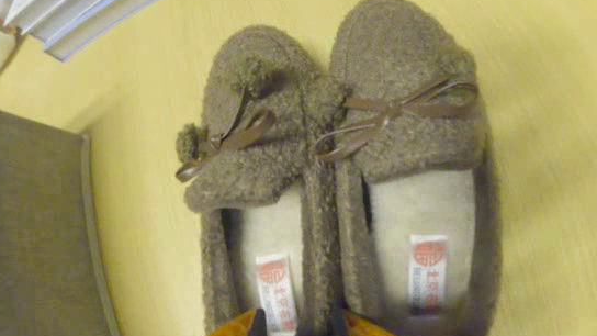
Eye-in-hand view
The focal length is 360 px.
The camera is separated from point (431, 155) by 13.4 cm.
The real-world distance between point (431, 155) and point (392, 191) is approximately 2.5 cm.
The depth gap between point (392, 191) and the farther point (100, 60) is 18.6 cm.
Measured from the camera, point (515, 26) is 21.7 cm away.
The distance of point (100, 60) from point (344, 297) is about 36.2 cm.
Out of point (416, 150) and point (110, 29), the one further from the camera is point (110, 29).
